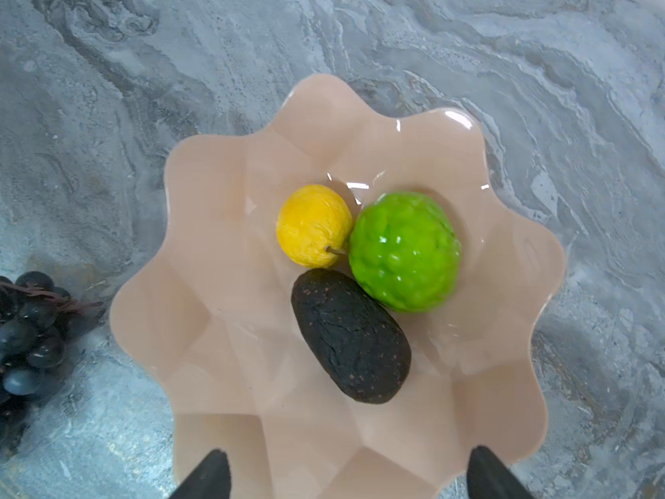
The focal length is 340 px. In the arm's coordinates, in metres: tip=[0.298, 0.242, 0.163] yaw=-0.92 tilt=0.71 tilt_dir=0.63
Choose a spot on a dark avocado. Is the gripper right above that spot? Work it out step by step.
Dark avocado: at (354, 338)
Spot straight below the gripper: (338, 409)
Error right in the image ≈ 0.009 m
Error up in the image ≈ 0.040 m
Image right, in the arm's axes = (cos(yaw), sin(yaw)) = (cos(-0.92), sin(-0.92)) = (0.606, -0.796)
Image up, in the arm's axes = (-sin(yaw), cos(yaw)) = (0.796, 0.606)
Move = error right * image right + error up * image up = 0.009 * (0.606, -0.796) + 0.040 * (0.796, 0.606) = (0.037, 0.017) m
New position = tip + move = (0.298, 0.242) + (0.037, 0.017) = (0.335, 0.259) m
Distance to move = sqrt(0.037^2 + 0.017^2) = 0.041 m
Lined up (within 0.02 m)? 0.041 >= 0.02, so no
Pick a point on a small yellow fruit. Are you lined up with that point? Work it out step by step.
Small yellow fruit: at (314, 223)
Spot straight below the gripper: (338, 409)
Error right in the image ≈ -0.014 m
Error up in the image ≈ 0.104 m
Image right, in the arm's axes = (cos(yaw), sin(yaw)) = (cos(-0.92), sin(-0.92)) = (0.606, -0.796)
Image up, in the arm's axes = (-sin(yaw), cos(yaw)) = (0.796, 0.606)
Move = error right * image right + error up * image up = -0.014 * (0.606, -0.796) + 0.104 * (0.796, 0.606) = (0.074, 0.074) m
New position = tip + move = (0.298, 0.242) + (0.074, 0.074) = (0.372, 0.316) m
Distance to move = sqrt(0.074^2 + 0.074^2) = 0.105 m
Lined up (within 0.02 m)? 0.105 >= 0.02, so no
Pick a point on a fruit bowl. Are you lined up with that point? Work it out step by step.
Fruit bowl: at (354, 463)
Spot straight below the gripper: (338, 409)
Error right in the image ≈ 0.010 m
Error up in the image ≈ -0.026 m
Image right, in the arm's axes = (cos(yaw), sin(yaw)) = (cos(-0.92), sin(-0.92)) = (0.606, -0.796)
Image up, in the arm's axes = (-sin(yaw), cos(yaw)) = (0.796, 0.606)
Move = error right * image right + error up * image up = 0.010 * (0.606, -0.796) + (-0.026) * (0.796, 0.606) = (-0.015, -0.024) m
New position = tip + move = (0.298, 0.242) + (-0.015, -0.024) = (0.283, 0.218) m
Distance to move = sqrt((-0.015)^2 + (-0.024)^2) = 0.028 m
Lined up (within 0.02 m)? 0.028 >= 0.02, so no
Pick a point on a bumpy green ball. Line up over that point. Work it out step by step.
Bumpy green ball: at (404, 244)
Spot straight below the gripper: (338, 409)
Error right in the image ≈ 0.035 m
Error up in the image ≈ 0.084 m
Image right, in the arm's axes = (cos(yaw), sin(yaw)) = (cos(-0.92), sin(-0.92)) = (0.606, -0.796)
Image up, in the arm's axes = (-sin(yaw), cos(yaw)) = (0.796, 0.606)
Move = error right * image right + error up * image up = 0.035 * (0.606, -0.796) + 0.084 * (0.796, 0.606) = (0.088, 0.023) m
New position = tip + move = (0.298, 0.242) + (0.088, 0.023) = (0.386, 0.265) m
Distance to move = sqrt(0.088^2 + 0.023^2) = 0.091 m
Lined up to begin with (within 0.02 m)? 0.091 >= 0.02, so no
